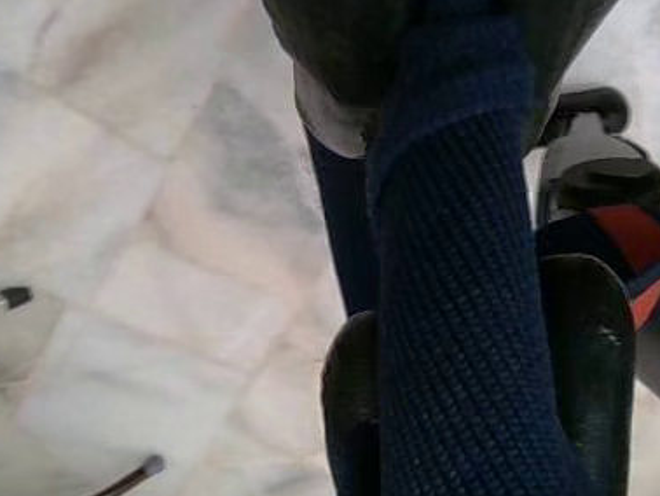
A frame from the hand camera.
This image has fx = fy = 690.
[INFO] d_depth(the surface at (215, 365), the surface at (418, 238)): 38.5 inches
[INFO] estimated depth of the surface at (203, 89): 33.5 inches
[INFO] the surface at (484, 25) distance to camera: 2.3 inches
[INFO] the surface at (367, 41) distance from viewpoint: 2.5 inches
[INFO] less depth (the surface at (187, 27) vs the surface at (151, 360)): The surface at (187, 27)
